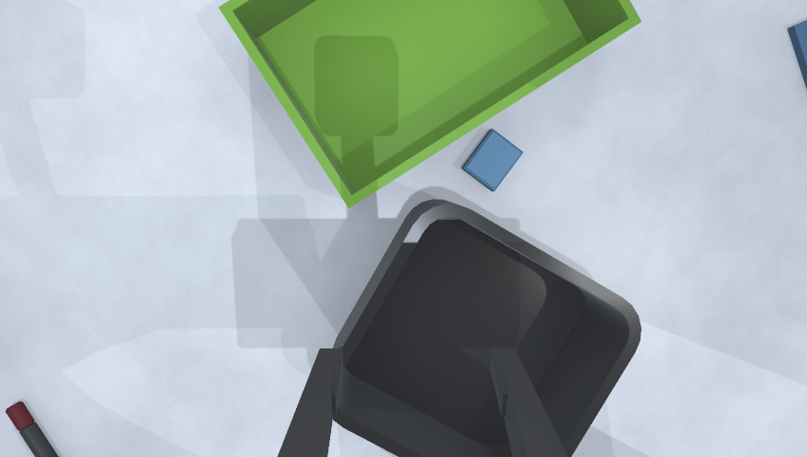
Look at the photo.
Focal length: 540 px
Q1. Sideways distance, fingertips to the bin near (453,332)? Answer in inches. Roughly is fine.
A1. Should be 1 inch to the right.

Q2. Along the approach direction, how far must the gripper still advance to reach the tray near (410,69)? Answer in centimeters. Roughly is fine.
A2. Approx. 16 centimeters.

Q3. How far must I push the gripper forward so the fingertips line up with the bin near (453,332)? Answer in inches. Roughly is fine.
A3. 5 inches ahead.

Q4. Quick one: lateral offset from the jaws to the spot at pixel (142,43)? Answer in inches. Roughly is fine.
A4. I'd say 5 inches to the left.

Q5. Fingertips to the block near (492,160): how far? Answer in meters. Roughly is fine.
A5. It's 0.15 meters.

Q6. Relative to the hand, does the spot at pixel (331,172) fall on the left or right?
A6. Left, I think.

